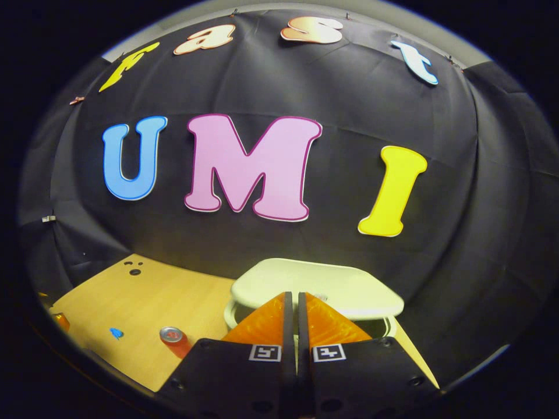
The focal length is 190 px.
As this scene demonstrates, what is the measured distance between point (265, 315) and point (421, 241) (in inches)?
24.44

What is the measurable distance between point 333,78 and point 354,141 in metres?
0.211

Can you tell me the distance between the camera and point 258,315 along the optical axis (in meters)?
0.105

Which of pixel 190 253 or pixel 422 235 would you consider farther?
pixel 190 253

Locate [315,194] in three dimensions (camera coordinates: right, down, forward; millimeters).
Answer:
(92, -43, 469)

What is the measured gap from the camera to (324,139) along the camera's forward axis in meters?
0.419

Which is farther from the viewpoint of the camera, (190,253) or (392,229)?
(190,253)

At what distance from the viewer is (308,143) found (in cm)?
42.4

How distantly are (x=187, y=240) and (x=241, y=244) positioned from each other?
200 millimetres

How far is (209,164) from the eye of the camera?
0.457 m

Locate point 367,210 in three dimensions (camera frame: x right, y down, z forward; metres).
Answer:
(0.240, 0.002, 0.472)

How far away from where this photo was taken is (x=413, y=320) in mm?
505

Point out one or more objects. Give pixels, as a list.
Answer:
- lid (322, 284)
- blue paper (116, 333)
- pop can (174, 339)

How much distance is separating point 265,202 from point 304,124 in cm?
24.7

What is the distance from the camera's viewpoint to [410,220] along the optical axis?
469 millimetres

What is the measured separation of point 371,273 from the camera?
55.0 cm

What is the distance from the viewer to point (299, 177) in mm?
456
